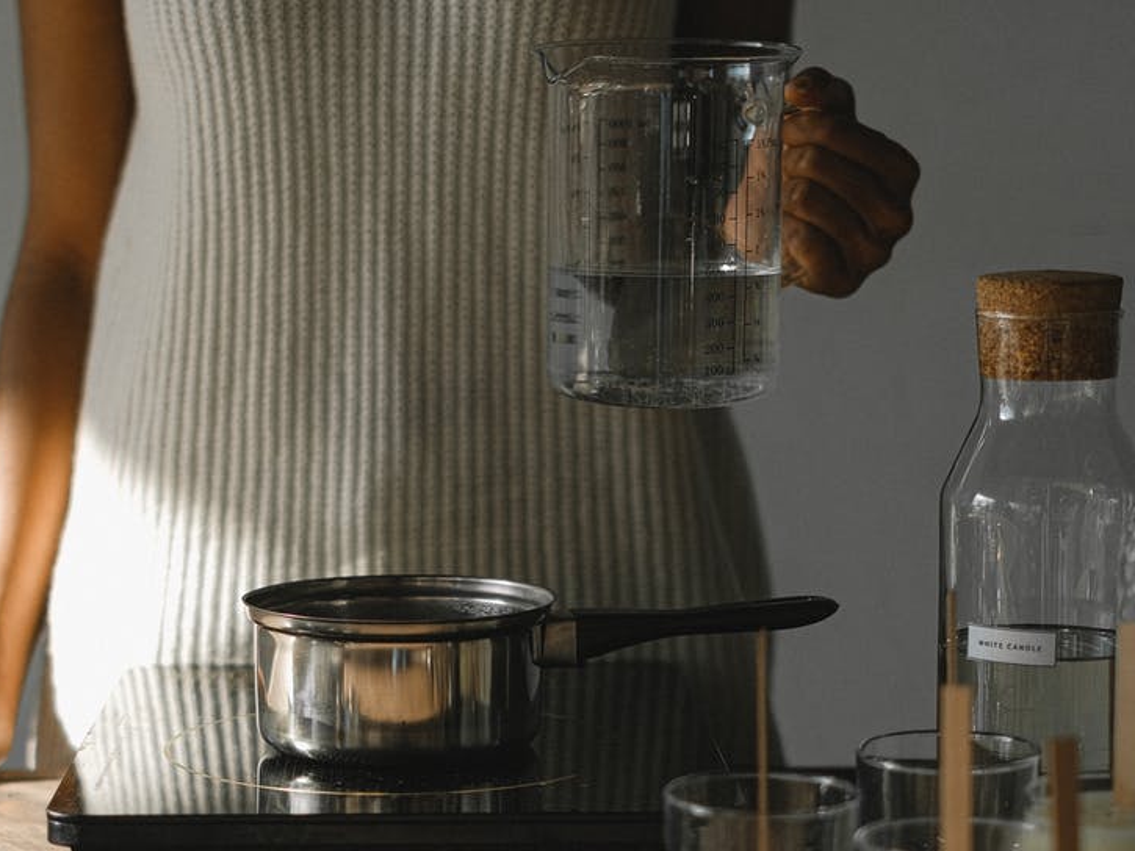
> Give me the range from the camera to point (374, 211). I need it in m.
1.72 m
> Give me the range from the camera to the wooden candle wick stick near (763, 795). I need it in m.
1.15 m
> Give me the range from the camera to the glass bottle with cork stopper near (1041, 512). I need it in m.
1.37 m
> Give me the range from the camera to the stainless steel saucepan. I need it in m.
1.32 m
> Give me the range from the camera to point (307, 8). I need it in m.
1.69 m
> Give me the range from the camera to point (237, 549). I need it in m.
1.73 m
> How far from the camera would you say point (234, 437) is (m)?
1.75 m
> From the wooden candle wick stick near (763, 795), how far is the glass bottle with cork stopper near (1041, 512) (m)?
0.29 m
